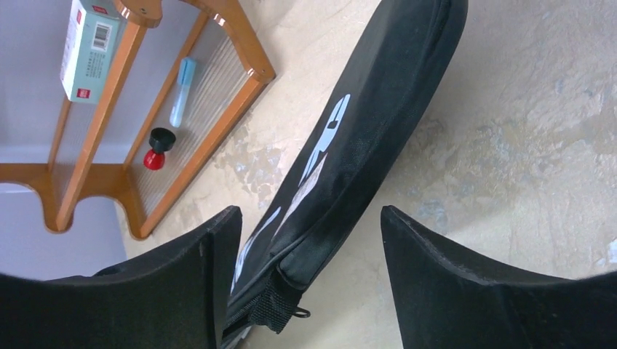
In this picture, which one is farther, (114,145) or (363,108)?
(114,145)

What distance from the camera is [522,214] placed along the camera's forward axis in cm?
23.7

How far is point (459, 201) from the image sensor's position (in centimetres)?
26.6

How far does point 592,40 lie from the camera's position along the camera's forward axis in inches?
8.16

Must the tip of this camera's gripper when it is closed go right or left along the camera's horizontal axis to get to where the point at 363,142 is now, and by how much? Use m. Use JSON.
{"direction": "right", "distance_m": 0.026}

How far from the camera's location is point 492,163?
0.248 m

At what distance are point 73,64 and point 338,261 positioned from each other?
370 millimetres

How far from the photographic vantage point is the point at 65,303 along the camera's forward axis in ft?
0.151

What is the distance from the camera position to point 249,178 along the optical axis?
45.1 cm

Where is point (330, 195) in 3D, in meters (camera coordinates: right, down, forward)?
(0.008, 0.008, 0.164)

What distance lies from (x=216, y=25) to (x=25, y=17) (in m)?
0.234

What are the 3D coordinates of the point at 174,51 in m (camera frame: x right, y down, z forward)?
(-0.238, -0.219, 0.534)

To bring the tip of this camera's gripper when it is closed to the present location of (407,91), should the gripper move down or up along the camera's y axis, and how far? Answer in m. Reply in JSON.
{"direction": "up", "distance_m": 0.056}

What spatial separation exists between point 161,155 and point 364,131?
1.636 feet

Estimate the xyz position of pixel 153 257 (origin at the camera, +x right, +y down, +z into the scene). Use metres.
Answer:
(-0.044, 0.021, 0.085)

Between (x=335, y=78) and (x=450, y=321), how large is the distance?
309mm

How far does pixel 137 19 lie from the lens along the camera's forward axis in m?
0.301

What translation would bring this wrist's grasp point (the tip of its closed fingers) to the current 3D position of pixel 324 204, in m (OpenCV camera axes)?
(0.007, -0.002, 0.014)

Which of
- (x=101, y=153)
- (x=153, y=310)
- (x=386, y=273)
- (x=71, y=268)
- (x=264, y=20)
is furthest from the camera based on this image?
(x=71, y=268)

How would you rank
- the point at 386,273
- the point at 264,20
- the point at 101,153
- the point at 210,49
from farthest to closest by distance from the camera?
1. the point at 101,153
2. the point at 210,49
3. the point at 264,20
4. the point at 386,273

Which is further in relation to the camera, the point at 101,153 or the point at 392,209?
the point at 101,153

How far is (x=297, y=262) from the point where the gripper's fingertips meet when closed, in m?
0.031

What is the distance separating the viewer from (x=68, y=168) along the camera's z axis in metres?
0.537

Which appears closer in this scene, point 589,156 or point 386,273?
point 589,156

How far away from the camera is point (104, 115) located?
385mm

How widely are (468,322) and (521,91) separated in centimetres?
23.1

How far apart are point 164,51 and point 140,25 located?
0.247m
